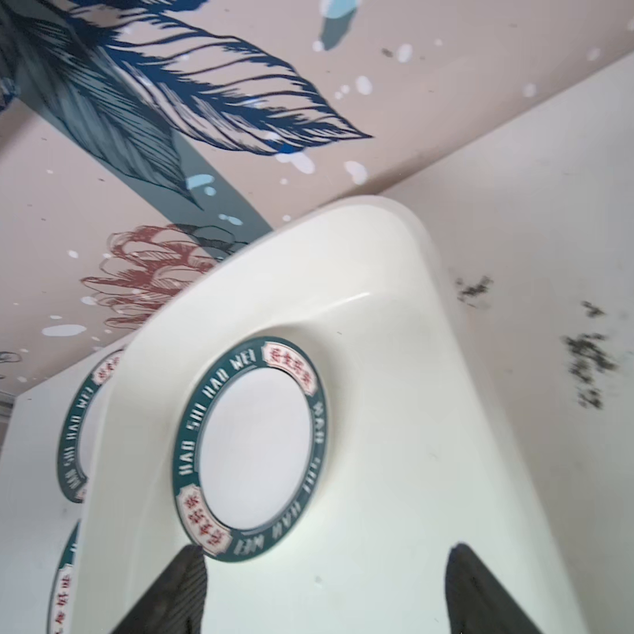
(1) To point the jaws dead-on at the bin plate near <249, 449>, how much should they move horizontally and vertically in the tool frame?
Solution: left: 0.069 metres and down: 0.148 metres
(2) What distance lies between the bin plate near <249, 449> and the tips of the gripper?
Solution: 0.265 metres
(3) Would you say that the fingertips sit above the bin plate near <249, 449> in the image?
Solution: no
